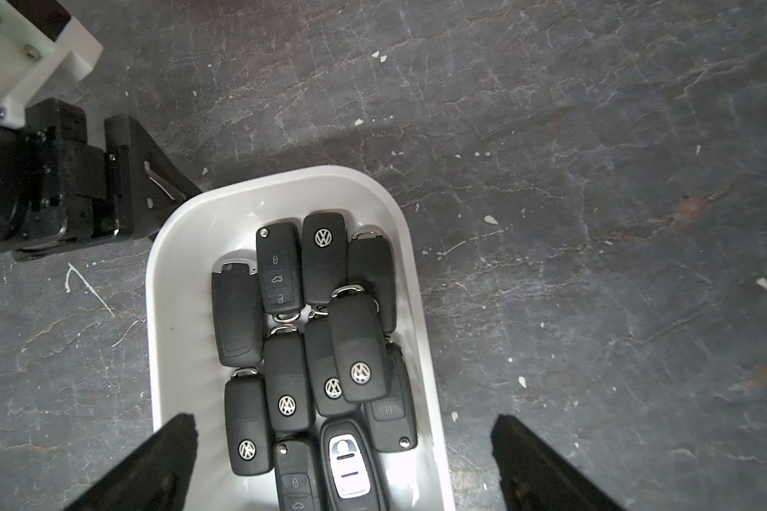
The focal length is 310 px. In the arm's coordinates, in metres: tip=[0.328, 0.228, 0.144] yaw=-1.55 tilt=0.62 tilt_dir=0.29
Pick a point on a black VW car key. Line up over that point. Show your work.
Black VW car key: pixel (324, 231)
Spot straight below the gripper: (380, 361)
Gap right in the image ≈ -0.040 m
Gap up in the image ≈ 0.081 m
Image right, in the arm's axes = (cos(yaw), sin(yaw)) = (cos(-1.55), sin(-1.55)) = (0.021, -1.000)
Image up, in the arm's axes = (-sin(yaw), cos(yaw)) = (1.000, 0.021)
Move = gap right × image right + gap up × image up = -0.040 × (0.021, -1.000) + 0.081 × (1.000, 0.021) = (0.080, 0.042) m
New position = tip + move = (0.328, 0.228) + (0.080, 0.042) = (0.408, 0.270) m
Distance to move = √(0.080² + 0.042²) = 0.090 m
Lined up to begin with (within 0.02 m)? 0.090 ≥ 0.02, so no
